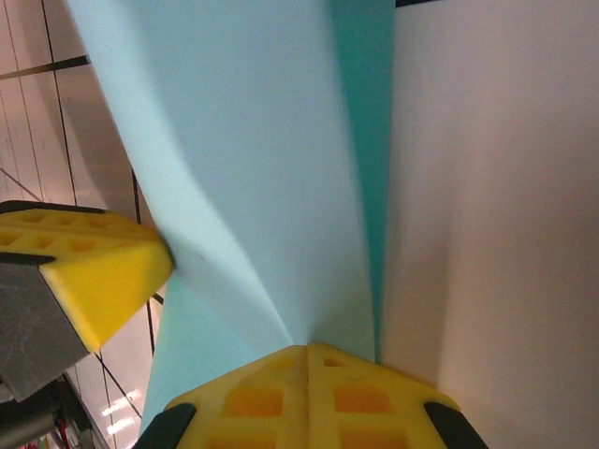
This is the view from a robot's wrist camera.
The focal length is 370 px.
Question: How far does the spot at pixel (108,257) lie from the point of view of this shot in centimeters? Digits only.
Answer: 12.2

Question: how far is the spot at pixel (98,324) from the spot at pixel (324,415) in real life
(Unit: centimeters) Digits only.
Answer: 9.4

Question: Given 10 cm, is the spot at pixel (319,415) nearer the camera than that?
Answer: yes

